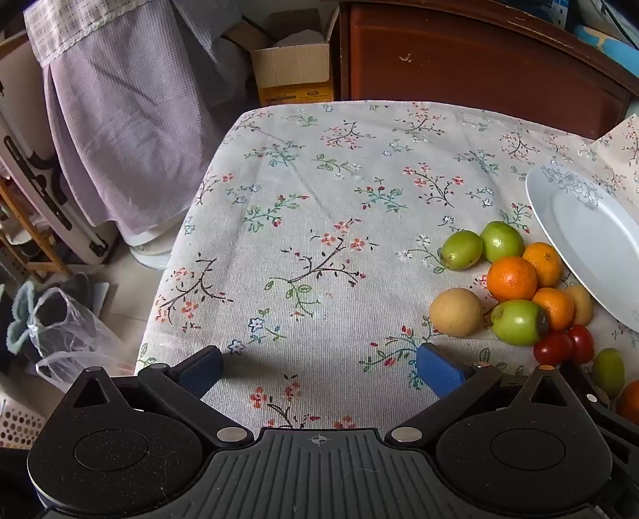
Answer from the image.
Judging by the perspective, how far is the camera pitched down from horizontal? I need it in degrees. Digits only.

52

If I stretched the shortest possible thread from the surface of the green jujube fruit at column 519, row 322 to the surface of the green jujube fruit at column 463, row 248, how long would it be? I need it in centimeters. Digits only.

4

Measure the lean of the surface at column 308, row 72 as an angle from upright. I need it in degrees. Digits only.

5

